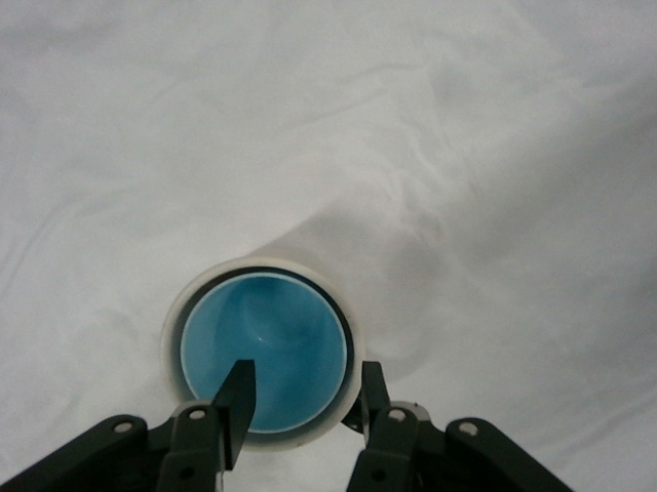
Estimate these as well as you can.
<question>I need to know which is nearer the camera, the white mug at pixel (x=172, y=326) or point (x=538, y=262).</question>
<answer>the white mug at pixel (x=172, y=326)</answer>
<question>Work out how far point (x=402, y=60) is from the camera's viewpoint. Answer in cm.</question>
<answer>24.0 centimeters</answer>
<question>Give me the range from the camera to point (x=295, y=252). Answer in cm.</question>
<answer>25.7 centimeters</answer>
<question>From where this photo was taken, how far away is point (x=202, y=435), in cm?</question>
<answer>10.6 centimeters</answer>
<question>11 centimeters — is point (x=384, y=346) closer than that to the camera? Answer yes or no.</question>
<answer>no</answer>
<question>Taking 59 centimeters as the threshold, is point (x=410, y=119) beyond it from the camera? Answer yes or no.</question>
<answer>no</answer>
